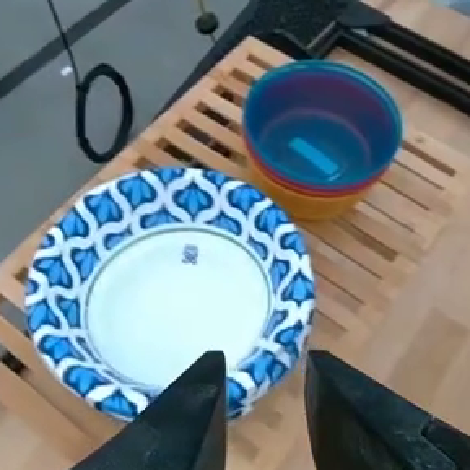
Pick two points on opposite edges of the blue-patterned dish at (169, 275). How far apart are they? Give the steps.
True size ≈ 18.7 cm
Edges: (26, 295), (312, 290)
Size in pixels = √((312 − 26)² + (295 − 290)²) = 286 px
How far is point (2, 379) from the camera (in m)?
0.359
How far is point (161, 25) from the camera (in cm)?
190.6
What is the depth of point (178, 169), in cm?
38.7
